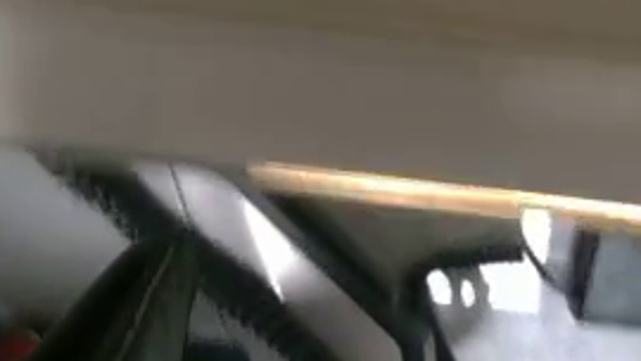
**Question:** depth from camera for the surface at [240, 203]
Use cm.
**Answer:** It's 46.0 centimetres away.

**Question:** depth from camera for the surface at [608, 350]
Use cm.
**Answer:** It's 72.7 centimetres away.

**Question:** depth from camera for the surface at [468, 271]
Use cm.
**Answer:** It's 72.5 centimetres away.

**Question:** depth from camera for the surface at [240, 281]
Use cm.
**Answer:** It's 46.2 centimetres away.

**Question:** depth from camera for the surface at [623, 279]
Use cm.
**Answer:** It's 67.7 centimetres away.

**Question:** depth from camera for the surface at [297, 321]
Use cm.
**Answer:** It's 46.7 centimetres away.

